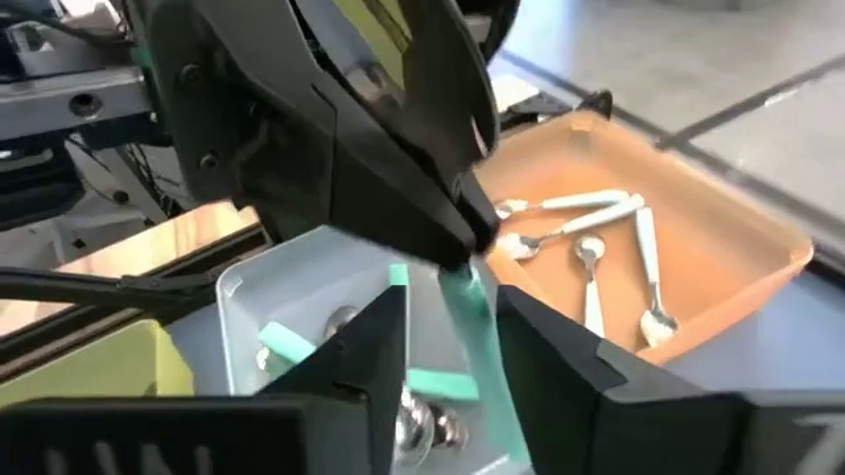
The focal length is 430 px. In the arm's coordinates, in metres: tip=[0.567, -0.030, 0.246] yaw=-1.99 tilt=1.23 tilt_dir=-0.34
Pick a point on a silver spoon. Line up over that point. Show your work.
Silver spoon: pixel (520, 244)
Spot straight below the gripper: (462, 311)
Error right in the image ≈ 0.044 m
Error up in the image ≈ 0.245 m
Image right, in the arm's axes = (cos(yaw), sin(yaw)) = (cos(-1.99), sin(-1.99)) = (-0.407, -0.913)
Image up, in the arm's axes = (-sin(yaw), cos(yaw)) = (0.913, -0.407)
Move = error right * image right + error up * image up = 0.044 * (-0.407, -0.913) + 0.245 * (0.913, -0.407) = (0.206, -0.140) m
Goal = tip + move = (0.567, -0.030) + (0.206, -0.140) = (0.773, -0.170) m
Length of the move = sqrt(0.206^2 + (-0.140)^2) = 0.249 m
Already lined up (within 0.02 m)? 0.249 >= 0.02, so no
